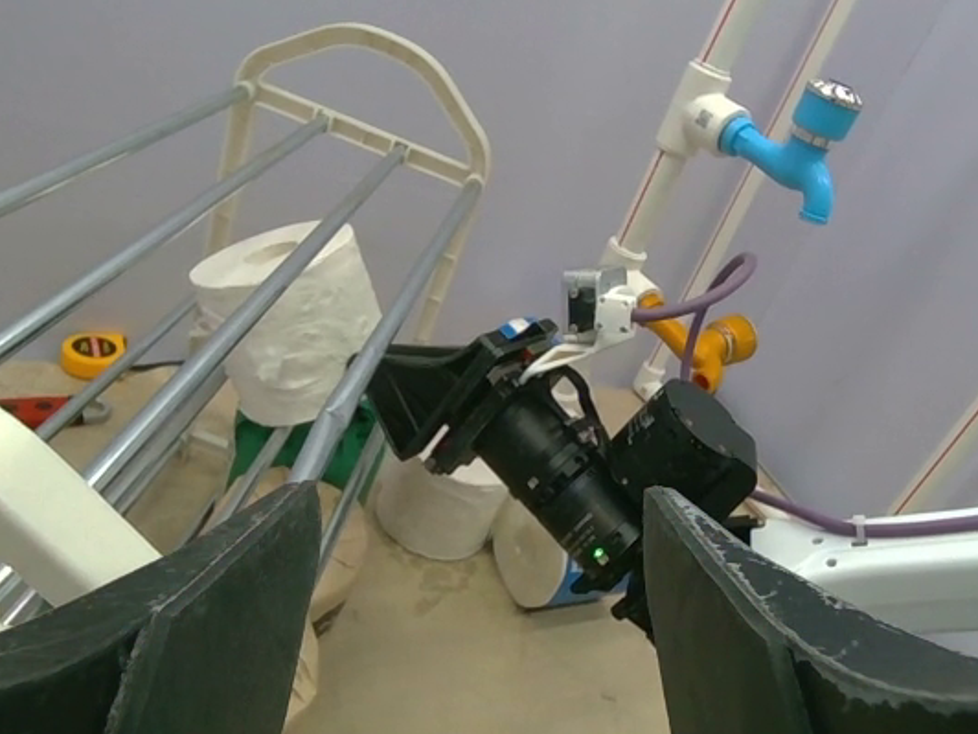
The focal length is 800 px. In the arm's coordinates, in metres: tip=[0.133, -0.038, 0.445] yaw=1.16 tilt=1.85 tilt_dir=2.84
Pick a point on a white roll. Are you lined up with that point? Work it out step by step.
White roll: pixel (284, 365)
Spot straight below the gripper: below the picture
Offset right in the picture ≈ -0.076 m
Offset up in the picture ≈ 0.312 m
Picture right, in the arm's axes = (cos(yaw), sin(yaw)) = (cos(1.16), sin(1.16)) = (0.399, 0.917)
Picture up, in the arm's axes = (-sin(yaw), cos(yaw)) = (-0.917, 0.399)
Move = offset right · picture right + offset up · picture up = -0.076 · (0.399, 0.917) + 0.312 · (-0.917, 0.399) = (-0.316, 0.055) m
Target = tip + move = (0.133, -0.038) + (-0.316, 0.055) = (-0.183, 0.017) m
Length of the move = √((-0.316)² + 0.055²) = 0.321 m
Lined up (within 0.02 m)? 0.321 ≥ 0.02, so no
